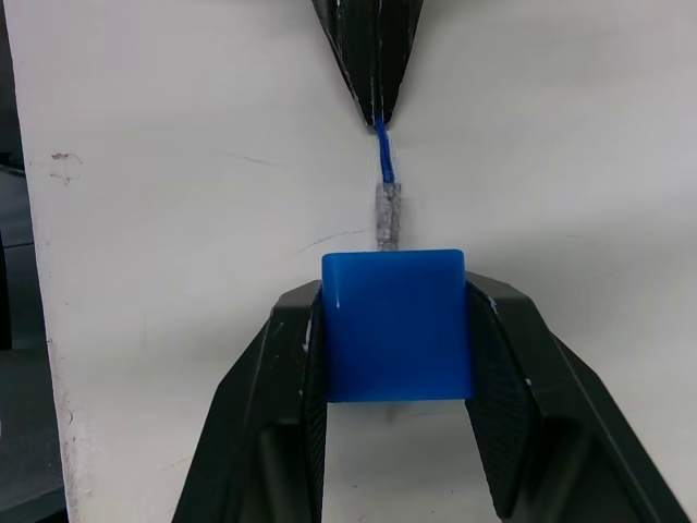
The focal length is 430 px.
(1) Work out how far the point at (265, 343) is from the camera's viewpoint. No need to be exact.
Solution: Roughly 7 centimeters.
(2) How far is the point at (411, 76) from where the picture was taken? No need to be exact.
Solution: Roughly 12 centimeters.
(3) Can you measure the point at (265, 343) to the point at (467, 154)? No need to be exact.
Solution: Roughly 8 centimeters.
